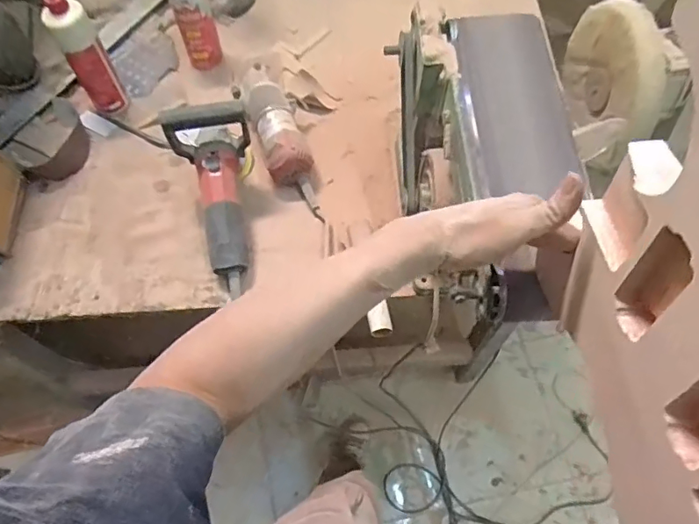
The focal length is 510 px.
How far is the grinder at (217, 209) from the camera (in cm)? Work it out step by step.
Opposite edges: (170, 108), (238, 297)
Actual size parallel to the image plane ≈ 30.9 cm
Size in pixels = √((238 − 170)² + (297 − 108)²) = 201 px
Distance = focal length × actual size ÷ size in pixels = 510 × 30.9 ÷ 201 = 78.4 cm
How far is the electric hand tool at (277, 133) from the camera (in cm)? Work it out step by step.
Opposite edges: (259, 64), (318, 218)
Actual size parallel to the image plane ≈ 28.1 cm
Size in pixels = √((318 − 259)² + (218 − 64)²) = 165 px
Distance = focal length × actual size ÷ size in pixels = 510 × 28.1 ÷ 165 = 86.9 cm
